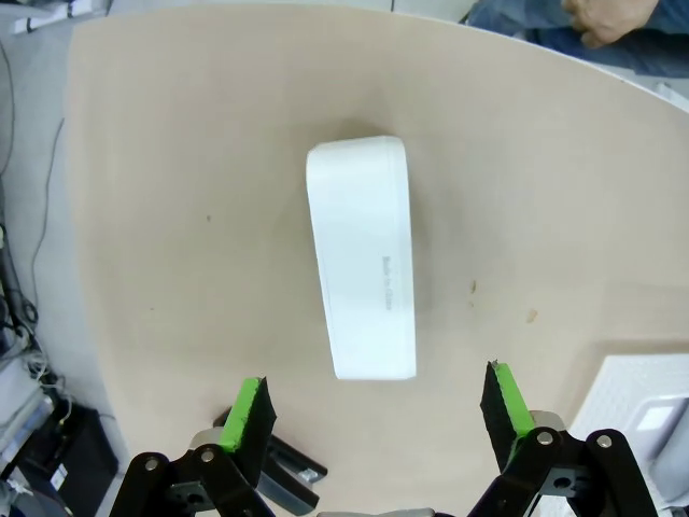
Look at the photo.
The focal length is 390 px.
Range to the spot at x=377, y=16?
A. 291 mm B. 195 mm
B

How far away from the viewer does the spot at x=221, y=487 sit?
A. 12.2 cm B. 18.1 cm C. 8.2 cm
C

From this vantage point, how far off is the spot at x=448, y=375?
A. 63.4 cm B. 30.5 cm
B

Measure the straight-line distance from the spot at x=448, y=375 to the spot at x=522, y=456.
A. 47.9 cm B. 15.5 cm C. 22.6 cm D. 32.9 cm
C

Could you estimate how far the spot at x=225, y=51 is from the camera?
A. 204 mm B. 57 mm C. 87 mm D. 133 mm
A

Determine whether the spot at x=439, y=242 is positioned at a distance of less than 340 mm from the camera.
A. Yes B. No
A

